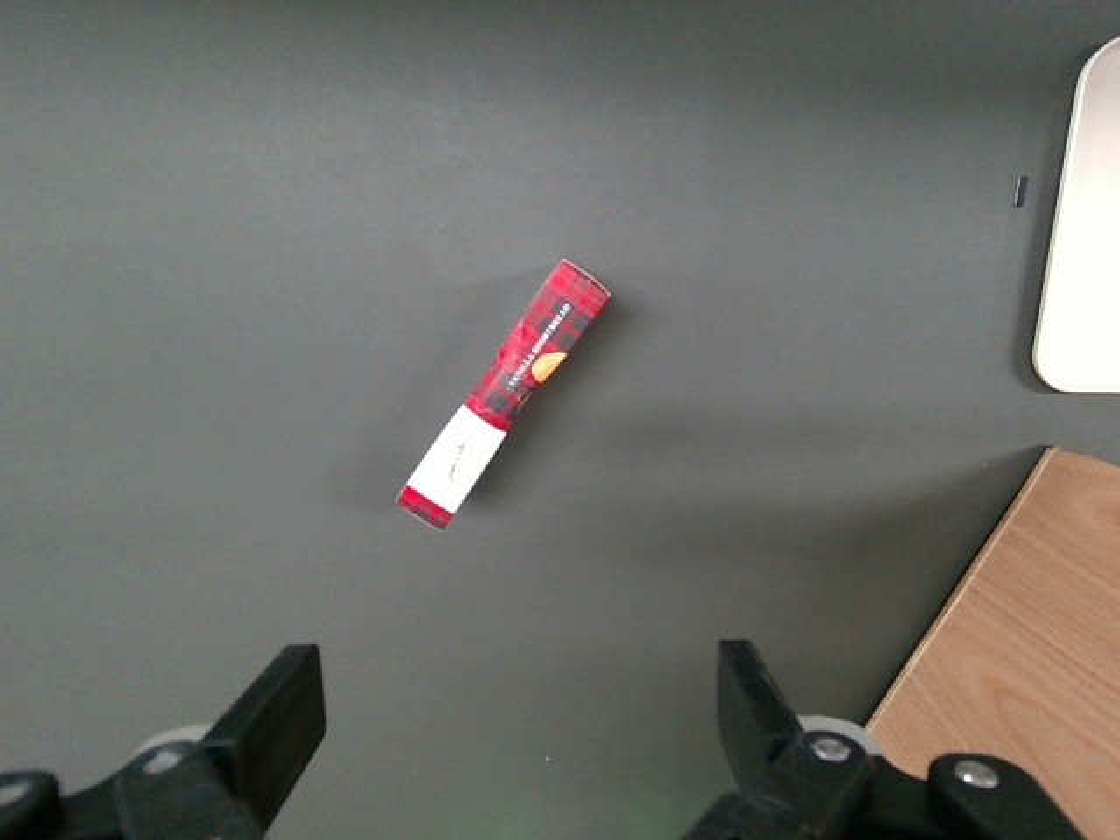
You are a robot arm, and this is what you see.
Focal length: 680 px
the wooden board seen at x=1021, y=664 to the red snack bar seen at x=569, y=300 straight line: 44 cm
